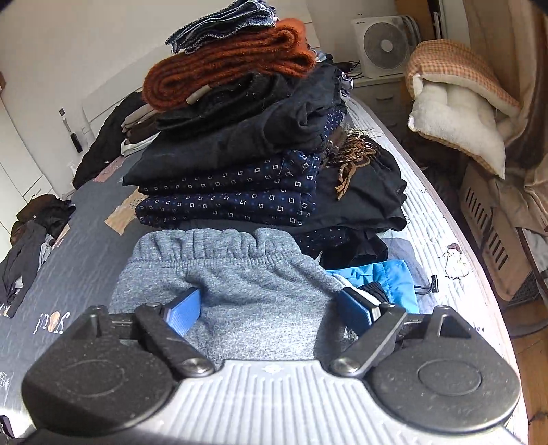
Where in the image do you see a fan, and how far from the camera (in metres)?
(383, 45), 0.892 metres

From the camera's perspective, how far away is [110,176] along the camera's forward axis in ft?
3.430

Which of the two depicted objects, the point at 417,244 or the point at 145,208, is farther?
the point at 417,244

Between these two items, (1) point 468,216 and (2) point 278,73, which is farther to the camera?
(1) point 468,216

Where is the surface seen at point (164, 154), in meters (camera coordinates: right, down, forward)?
(-0.117, -0.085, 0.252)

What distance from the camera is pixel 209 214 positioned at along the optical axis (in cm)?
24.2

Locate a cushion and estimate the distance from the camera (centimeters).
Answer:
(458, 113), 49.5 centimeters

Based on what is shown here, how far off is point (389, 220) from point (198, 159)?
0.197 m

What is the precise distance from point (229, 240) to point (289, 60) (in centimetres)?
19.9

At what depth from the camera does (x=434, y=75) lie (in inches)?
19.94

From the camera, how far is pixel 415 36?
81.2cm

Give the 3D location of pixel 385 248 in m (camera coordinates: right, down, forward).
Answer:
(0.131, 0.018, 0.277)

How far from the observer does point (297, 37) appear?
0.194 meters

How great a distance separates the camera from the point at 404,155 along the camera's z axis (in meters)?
0.499

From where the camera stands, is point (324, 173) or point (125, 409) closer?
point (125, 409)

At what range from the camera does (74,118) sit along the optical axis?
1465mm

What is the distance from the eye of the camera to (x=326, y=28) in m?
1.050

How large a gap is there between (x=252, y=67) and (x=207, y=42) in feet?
0.183

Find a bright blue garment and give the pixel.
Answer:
[383, 277]

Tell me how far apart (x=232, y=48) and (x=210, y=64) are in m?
0.029
